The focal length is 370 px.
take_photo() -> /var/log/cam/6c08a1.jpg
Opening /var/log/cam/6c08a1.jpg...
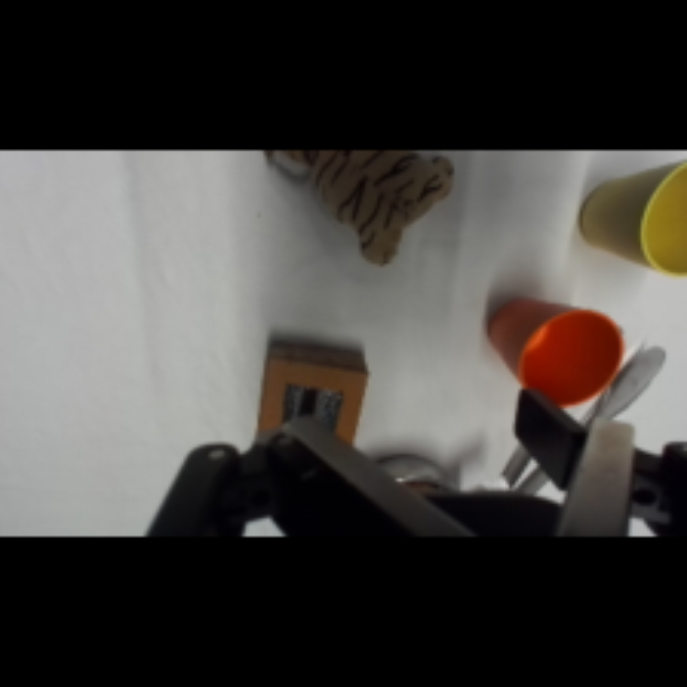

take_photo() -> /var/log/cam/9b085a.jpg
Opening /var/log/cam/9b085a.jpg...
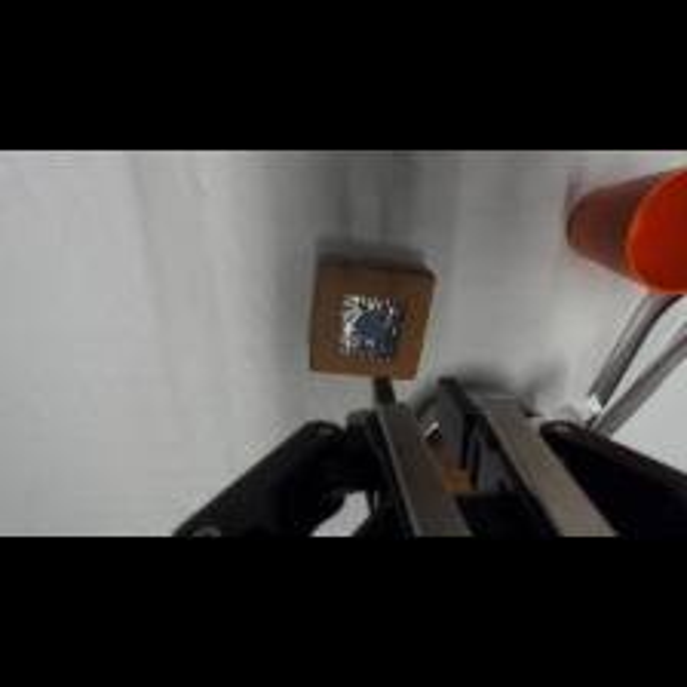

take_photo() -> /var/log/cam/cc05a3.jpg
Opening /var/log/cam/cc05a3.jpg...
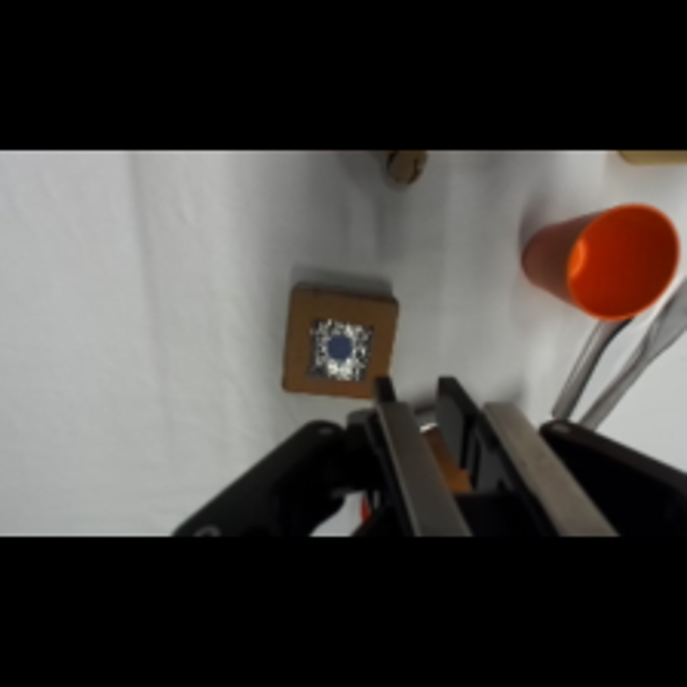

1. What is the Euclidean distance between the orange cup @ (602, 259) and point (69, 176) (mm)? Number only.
438
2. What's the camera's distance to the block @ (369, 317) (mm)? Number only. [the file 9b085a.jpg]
291
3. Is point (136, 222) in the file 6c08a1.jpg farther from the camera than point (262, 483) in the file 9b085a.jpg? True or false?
true
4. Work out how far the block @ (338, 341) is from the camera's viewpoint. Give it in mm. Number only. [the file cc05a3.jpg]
311
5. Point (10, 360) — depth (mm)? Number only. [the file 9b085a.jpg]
324
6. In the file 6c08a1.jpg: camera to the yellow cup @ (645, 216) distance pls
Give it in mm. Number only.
250
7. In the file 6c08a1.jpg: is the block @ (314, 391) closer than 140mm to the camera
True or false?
false
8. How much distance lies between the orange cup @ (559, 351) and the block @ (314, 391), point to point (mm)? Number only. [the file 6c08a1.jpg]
221
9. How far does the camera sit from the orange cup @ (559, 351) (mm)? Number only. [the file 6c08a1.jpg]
330
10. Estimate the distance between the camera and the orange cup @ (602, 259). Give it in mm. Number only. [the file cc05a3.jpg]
309
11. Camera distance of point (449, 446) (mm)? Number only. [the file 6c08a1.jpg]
395
